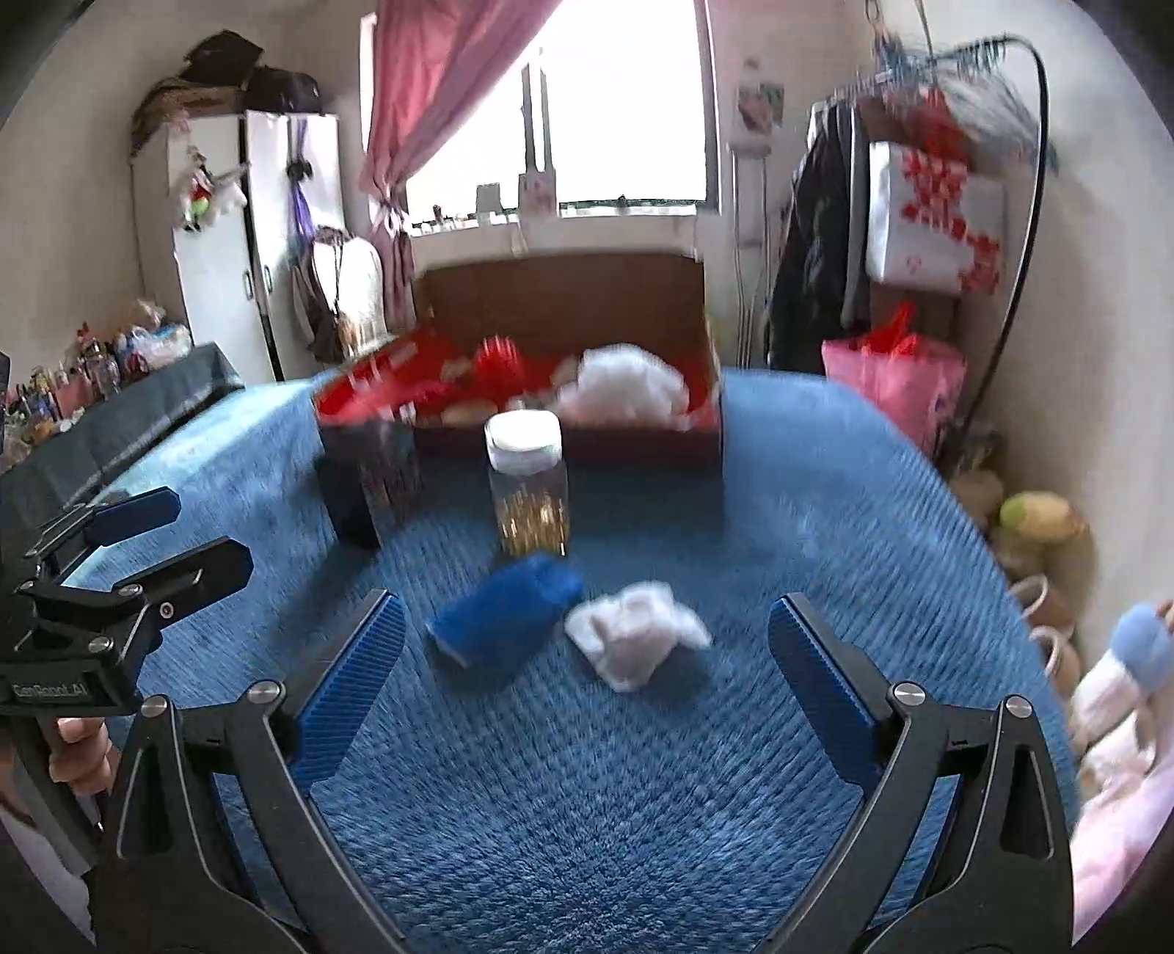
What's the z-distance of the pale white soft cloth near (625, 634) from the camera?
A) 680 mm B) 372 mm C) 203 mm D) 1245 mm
C)
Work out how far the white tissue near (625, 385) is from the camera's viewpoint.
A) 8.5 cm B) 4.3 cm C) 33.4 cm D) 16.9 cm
C)
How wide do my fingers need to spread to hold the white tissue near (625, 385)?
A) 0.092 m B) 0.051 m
A)
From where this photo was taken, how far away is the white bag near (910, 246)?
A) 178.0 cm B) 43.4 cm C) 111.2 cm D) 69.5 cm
D)
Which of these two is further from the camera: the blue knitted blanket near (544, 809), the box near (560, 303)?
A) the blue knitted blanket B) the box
B)
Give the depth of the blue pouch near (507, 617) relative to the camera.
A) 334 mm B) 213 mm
B)
